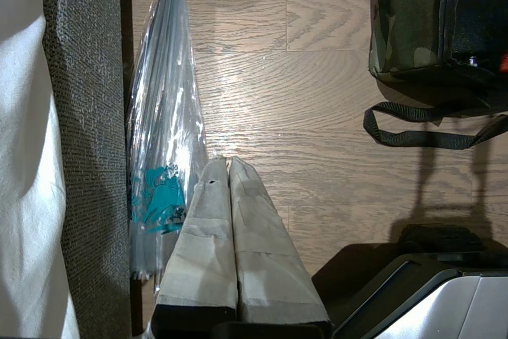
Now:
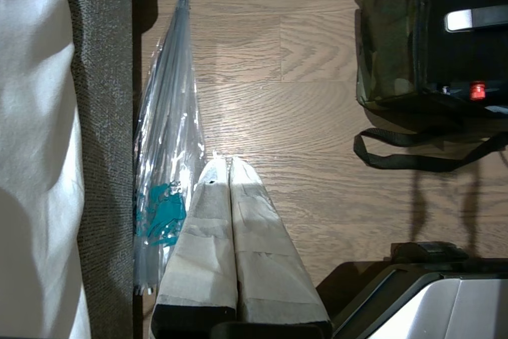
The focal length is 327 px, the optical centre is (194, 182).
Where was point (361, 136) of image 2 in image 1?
[373, 111]
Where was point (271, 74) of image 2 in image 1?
[275, 42]
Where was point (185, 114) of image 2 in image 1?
[181, 88]
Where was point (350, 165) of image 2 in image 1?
[359, 143]
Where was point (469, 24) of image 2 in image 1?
out of view
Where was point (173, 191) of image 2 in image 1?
[170, 175]
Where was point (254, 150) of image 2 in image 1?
[256, 128]
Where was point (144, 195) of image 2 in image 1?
[139, 179]
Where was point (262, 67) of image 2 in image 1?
[265, 34]
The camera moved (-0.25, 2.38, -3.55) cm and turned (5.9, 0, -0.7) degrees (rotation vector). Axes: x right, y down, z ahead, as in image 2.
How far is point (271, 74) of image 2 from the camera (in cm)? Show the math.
In image 1: (275, 42)
Lens distortion: small
Corrected for the turn = (275, 42) rotated by (-5.9, 0, 0.7) degrees = (273, 81)
Parallax in y = 81 − 74 = 7 px, too small to triangulate
Estimated depth ≈ 61.3 cm
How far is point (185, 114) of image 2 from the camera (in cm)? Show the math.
In image 1: (181, 88)
Lens distortion: small
Corrected for the turn = (181, 88) rotated by (-5.9, 0, 0.7) degrees = (182, 123)
Parallax in y = 123 − 114 = 9 px, too small to triangulate
Estimated depth ≈ 57.2 cm
